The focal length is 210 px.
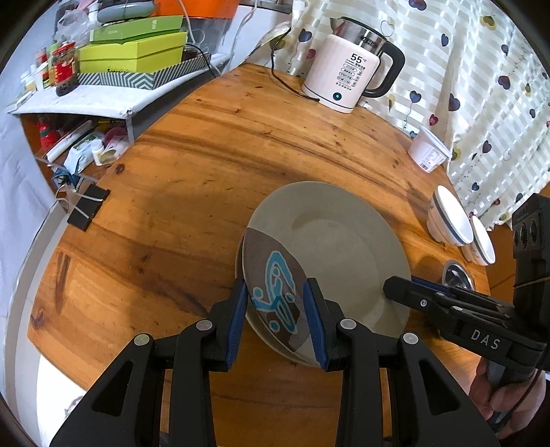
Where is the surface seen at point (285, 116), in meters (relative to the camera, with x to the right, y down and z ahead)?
(0.020, -0.198, 0.328)

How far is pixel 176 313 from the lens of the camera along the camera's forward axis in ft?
0.447

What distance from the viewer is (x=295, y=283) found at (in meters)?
0.133

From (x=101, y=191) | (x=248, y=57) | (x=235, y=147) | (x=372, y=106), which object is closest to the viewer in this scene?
(x=101, y=191)

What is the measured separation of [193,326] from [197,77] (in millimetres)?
555

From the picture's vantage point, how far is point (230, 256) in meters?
0.174

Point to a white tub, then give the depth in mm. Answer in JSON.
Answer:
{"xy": [428, 151], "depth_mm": 392}

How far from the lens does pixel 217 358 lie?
64mm

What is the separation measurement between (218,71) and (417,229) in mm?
618

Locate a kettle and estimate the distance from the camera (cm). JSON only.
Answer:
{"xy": [347, 76], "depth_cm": 35.4}

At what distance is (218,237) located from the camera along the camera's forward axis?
179 mm

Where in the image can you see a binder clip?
[88, 206]

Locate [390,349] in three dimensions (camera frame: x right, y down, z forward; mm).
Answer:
(46, 46, 64)

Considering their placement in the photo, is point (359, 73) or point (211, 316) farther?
point (359, 73)

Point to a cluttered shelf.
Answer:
(103, 100)

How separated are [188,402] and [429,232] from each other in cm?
38.5

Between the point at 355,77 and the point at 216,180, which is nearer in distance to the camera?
the point at 216,180

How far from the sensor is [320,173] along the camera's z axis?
10.55 inches

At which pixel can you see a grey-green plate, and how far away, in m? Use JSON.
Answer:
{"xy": [330, 248], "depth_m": 0.163}

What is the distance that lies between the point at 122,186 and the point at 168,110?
1.041ft

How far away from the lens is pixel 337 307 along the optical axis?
90 millimetres

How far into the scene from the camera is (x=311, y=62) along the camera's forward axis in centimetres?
48.6
